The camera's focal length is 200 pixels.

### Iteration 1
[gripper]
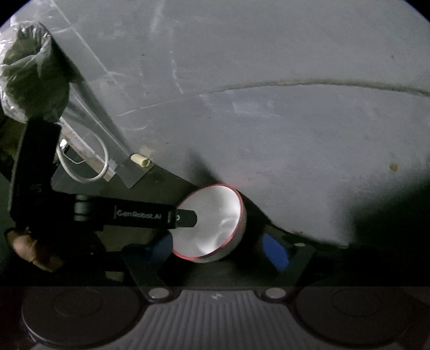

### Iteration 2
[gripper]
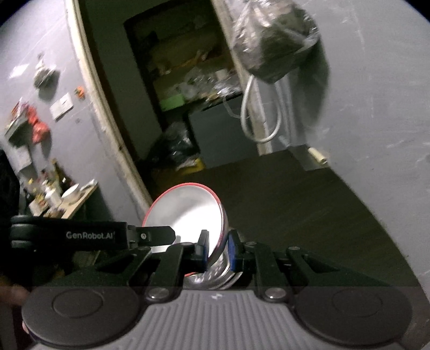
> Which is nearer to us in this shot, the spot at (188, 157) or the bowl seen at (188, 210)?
The bowl seen at (188, 210)
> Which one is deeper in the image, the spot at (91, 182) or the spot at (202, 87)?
The spot at (202, 87)
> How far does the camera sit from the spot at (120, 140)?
About 95.2 cm
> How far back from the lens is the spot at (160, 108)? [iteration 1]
About 14.8 cm
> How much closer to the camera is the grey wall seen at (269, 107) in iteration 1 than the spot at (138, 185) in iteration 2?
99.1 cm
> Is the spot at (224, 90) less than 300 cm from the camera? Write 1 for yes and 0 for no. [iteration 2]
1
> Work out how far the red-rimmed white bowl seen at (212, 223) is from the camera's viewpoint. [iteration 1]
About 16.7 cm
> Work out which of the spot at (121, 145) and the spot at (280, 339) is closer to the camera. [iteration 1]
The spot at (280, 339)
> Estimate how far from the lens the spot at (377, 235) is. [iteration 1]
About 7.8 cm
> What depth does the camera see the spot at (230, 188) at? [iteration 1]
About 17.2 cm
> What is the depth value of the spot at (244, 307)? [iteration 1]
About 4.8 cm
